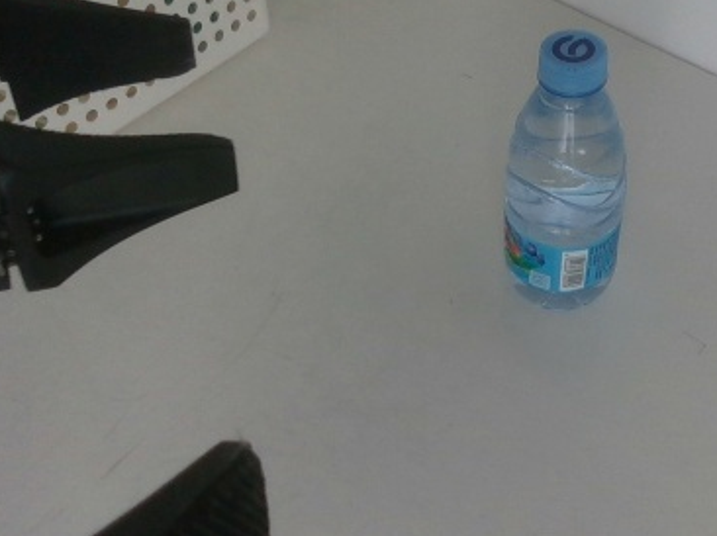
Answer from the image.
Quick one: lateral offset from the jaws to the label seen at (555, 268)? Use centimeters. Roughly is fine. Right: 3 centimeters.
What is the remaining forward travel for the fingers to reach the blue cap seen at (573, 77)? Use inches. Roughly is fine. About 12 inches.
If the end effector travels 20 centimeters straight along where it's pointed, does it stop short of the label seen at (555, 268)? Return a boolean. True
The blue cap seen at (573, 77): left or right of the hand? Right.
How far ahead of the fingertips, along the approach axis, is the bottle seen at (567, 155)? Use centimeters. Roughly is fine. About 32 centimeters.
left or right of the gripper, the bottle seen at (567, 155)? Right.
